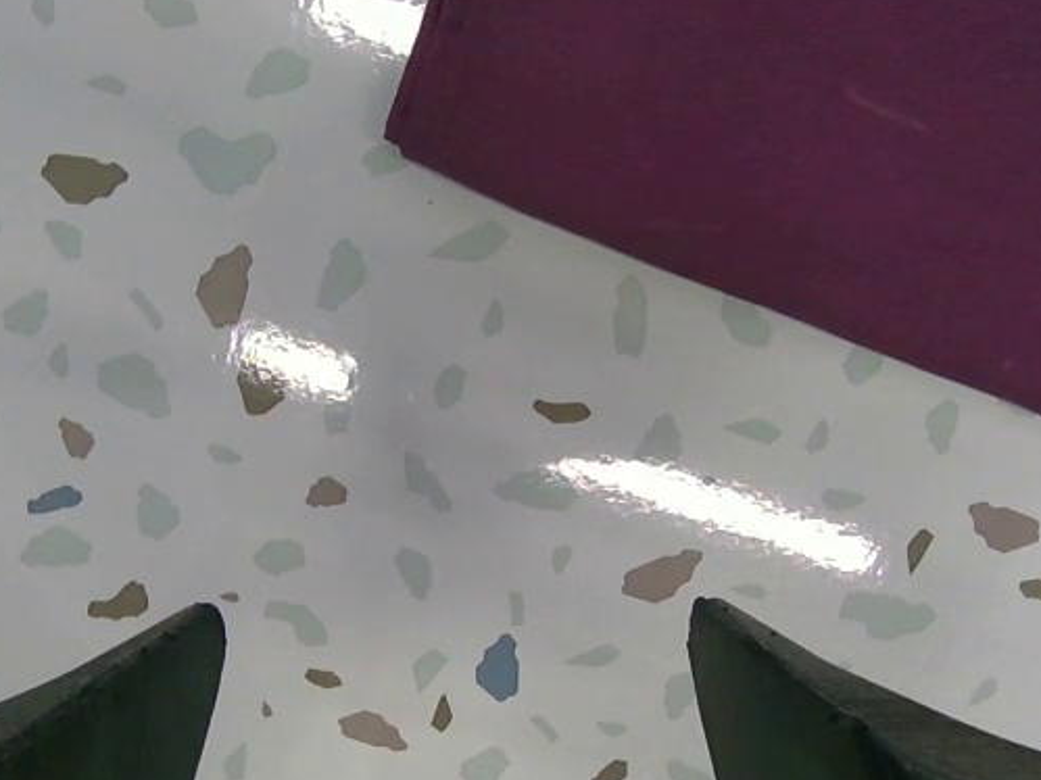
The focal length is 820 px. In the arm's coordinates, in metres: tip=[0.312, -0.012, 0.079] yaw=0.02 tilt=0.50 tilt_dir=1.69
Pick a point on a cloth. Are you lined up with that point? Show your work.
Cloth: at (902, 159)
Spot straight below the gripper: (480, 486)
Gap right in the picture ≈ 0.094 m
Gap up in the picture ≈ 0.079 m
Picture right, in the arm's axes = (cos(yaw), sin(yaw)) = (cos(0.02), sin(0.02)) = (1.000, 0.020)
Picture up, in the arm's axes = (-sin(yaw), cos(yaw)) = (-0.020, 1.000)
Move = gap right × picture right + gap up × picture up = 0.094 × (1.000, 0.020) + 0.079 × (-0.020, 1.000) = (0.092, 0.081) m
New position = tip + move = (0.312, -0.012) + (0.092, 0.081) = (0.404, 0.069) m
Length of the move = √(0.092² + 0.081²) = 0.123 m
Lined up (within 0.02 m)? 0.123 ≥ 0.02, so no
